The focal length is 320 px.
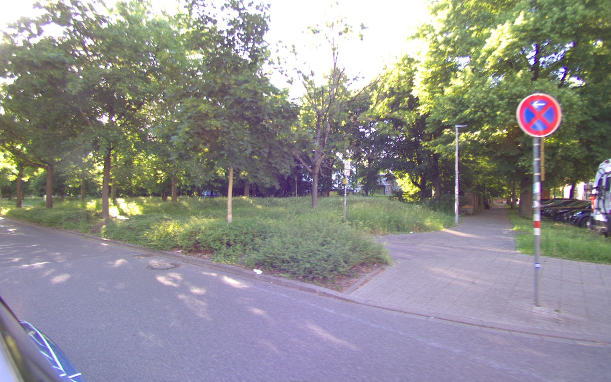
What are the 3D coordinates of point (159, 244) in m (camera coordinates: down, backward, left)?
(1.47, -8.79, 3.91)

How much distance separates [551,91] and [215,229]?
281 inches

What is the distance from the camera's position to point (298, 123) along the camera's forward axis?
9.71m

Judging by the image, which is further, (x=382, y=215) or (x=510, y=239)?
(x=382, y=215)

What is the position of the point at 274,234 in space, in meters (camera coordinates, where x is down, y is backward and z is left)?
(1.00, -7.29, 0.59)

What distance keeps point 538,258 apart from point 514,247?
1557 millimetres

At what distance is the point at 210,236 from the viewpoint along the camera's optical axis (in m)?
7.88

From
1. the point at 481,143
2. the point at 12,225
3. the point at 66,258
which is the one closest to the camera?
the point at 66,258

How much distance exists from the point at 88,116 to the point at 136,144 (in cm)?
264

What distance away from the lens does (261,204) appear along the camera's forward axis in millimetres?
25283

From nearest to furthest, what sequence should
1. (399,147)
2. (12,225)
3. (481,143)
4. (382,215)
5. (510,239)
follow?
(510,239), (382,215), (481,143), (12,225), (399,147)

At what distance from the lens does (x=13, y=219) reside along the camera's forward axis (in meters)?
23.1

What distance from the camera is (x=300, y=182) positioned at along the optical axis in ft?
112

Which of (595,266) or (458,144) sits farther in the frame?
(458,144)

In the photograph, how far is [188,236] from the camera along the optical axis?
27.1ft

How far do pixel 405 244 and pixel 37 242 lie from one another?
13.0 m

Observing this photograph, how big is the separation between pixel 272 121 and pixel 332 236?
3.69 meters

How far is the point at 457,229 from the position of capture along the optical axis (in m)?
13.0

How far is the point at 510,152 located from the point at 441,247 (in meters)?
9.98

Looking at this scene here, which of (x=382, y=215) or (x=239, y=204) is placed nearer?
(x=382, y=215)

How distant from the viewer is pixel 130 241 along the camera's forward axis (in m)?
10.6

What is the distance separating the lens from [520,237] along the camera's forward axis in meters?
10.4

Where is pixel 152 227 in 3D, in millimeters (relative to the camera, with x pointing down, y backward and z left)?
(1202, -10558, 4926)
